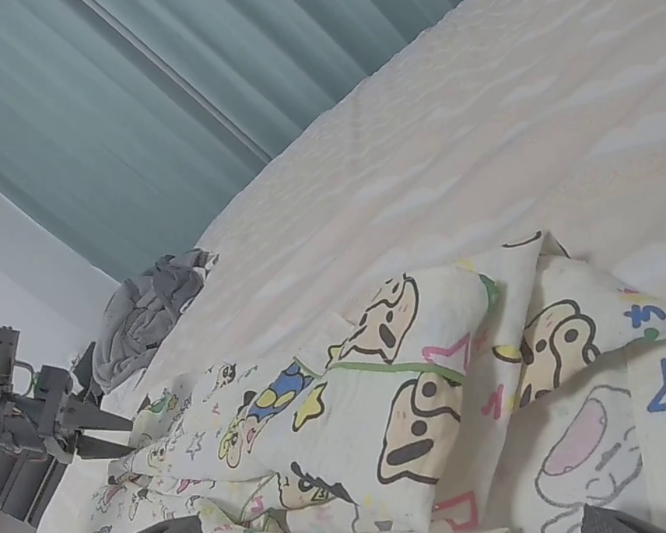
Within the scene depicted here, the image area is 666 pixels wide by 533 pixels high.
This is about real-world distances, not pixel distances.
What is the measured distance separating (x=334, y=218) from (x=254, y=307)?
129 mm

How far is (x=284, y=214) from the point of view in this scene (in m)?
0.653

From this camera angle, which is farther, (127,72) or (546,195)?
(127,72)

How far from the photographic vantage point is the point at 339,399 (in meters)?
0.148

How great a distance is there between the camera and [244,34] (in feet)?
4.768

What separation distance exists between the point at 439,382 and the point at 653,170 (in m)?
0.135

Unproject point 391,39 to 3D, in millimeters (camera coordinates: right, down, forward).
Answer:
(192, -813, 1343)

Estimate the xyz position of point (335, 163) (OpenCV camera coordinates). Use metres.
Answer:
(0.003, -0.155, 0.601)

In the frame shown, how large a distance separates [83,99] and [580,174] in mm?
2199

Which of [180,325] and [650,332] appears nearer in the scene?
[650,332]

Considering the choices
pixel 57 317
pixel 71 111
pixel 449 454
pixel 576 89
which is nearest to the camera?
pixel 449 454

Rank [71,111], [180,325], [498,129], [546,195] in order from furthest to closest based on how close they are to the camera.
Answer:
[71,111], [180,325], [498,129], [546,195]

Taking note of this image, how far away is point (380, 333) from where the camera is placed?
15.2 cm

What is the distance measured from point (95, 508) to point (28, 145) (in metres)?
2.407

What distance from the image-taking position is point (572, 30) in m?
0.300

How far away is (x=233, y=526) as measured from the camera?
171 mm

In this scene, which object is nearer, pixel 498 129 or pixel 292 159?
pixel 498 129

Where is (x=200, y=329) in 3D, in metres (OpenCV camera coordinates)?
(-0.203, 0.092, 0.597)

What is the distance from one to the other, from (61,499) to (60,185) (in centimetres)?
197.8

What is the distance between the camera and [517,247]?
0.142m

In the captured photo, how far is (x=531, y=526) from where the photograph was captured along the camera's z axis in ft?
0.308

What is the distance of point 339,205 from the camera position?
1.463 ft

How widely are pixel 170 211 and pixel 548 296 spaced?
2.260 metres
